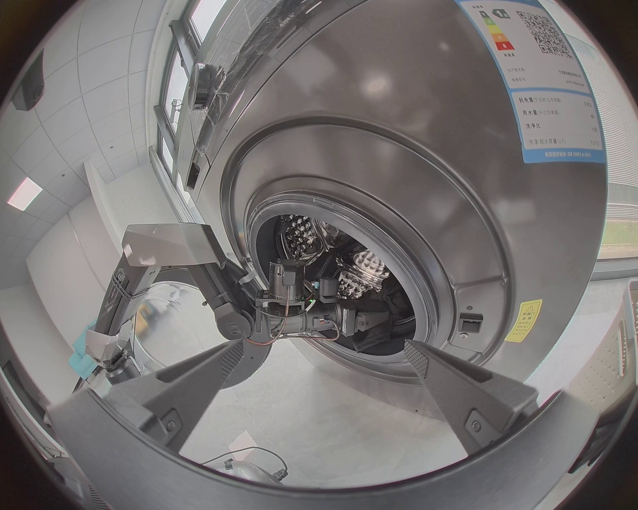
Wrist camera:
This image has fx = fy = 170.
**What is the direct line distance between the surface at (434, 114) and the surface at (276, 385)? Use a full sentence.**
The surface at (434, 114) and the surface at (276, 385) sit about 867 mm from each other.

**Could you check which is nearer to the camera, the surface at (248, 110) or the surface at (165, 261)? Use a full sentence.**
Comparing the surface at (248, 110) with the surface at (165, 261), the nearer to the camera is the surface at (248, 110).

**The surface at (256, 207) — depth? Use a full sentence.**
The distance from the camera to the surface at (256, 207) comes out to 218 mm.

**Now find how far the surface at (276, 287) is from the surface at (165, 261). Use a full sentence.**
The 3D distance between the surface at (165, 261) and the surface at (276, 287) comes to 155 mm.

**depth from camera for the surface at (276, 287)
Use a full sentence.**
The surface at (276, 287) sits 243 mm from the camera.

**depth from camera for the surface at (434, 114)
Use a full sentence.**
Judging by eye, the surface at (434, 114) is 62 mm from the camera.

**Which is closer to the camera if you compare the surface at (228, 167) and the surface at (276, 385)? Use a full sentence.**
Comparing how far the surface at (228, 167) and the surface at (276, 385) are from the camera, the nearer is the surface at (228, 167).

